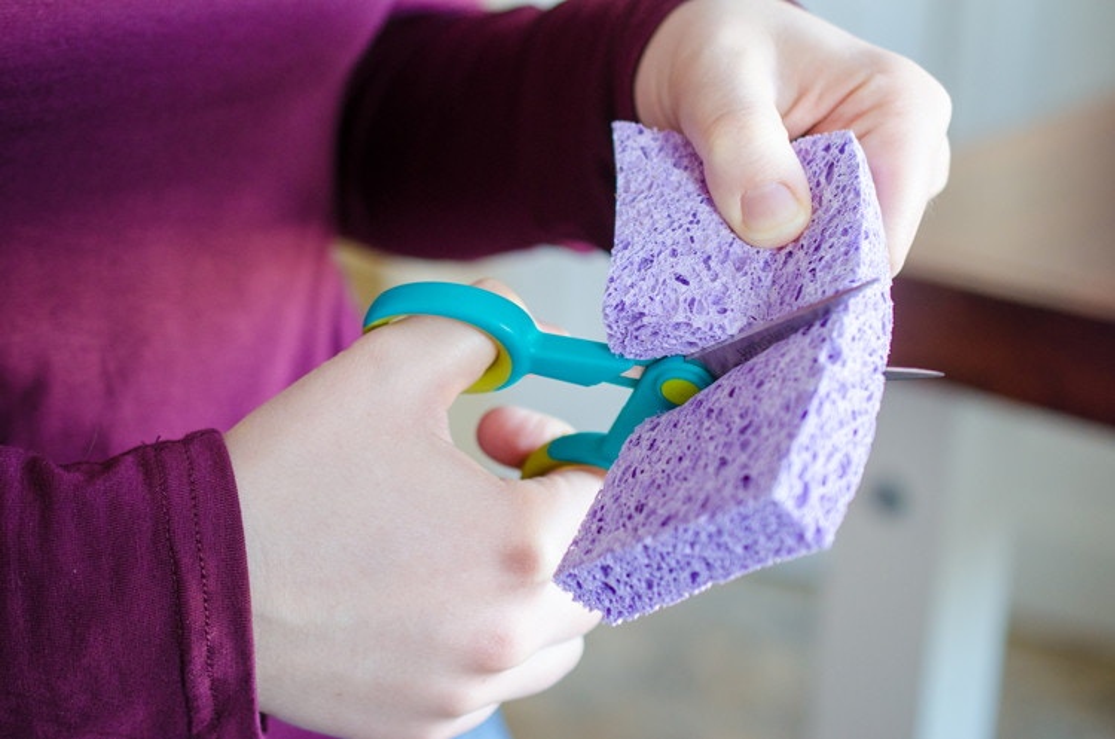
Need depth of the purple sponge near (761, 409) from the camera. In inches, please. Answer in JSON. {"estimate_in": 14.6}
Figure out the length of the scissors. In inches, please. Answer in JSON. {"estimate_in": 5.6}
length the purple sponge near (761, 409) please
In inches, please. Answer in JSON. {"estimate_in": 4.1}
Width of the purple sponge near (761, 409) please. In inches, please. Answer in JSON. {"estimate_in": 2.4}
